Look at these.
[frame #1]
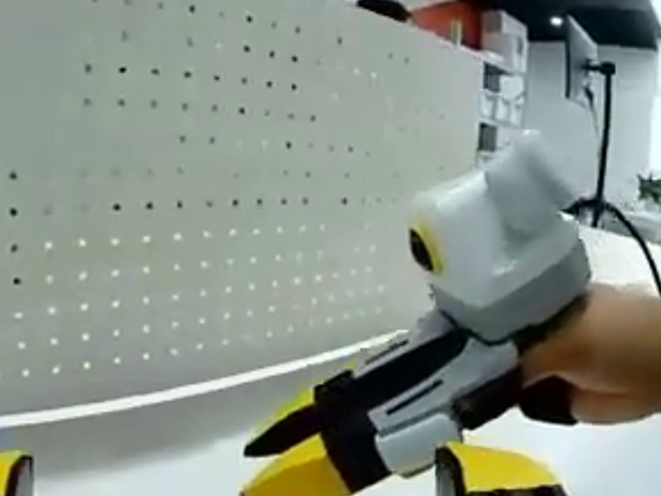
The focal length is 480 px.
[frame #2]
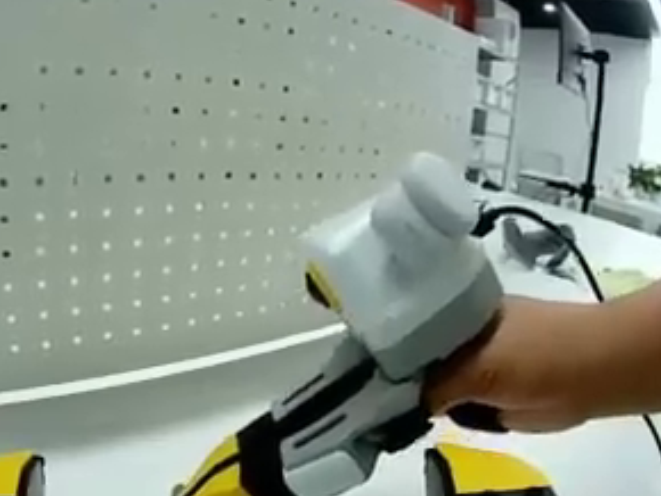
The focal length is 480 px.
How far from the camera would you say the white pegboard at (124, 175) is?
32.5 centimeters
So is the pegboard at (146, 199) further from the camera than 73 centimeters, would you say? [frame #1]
no
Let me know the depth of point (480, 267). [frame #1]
18.8 centimeters
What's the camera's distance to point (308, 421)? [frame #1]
23.8 centimeters
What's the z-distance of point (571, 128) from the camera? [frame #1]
504.6 centimeters
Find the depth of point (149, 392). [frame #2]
37.0 centimeters
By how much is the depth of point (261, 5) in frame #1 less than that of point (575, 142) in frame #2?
463.5 centimeters
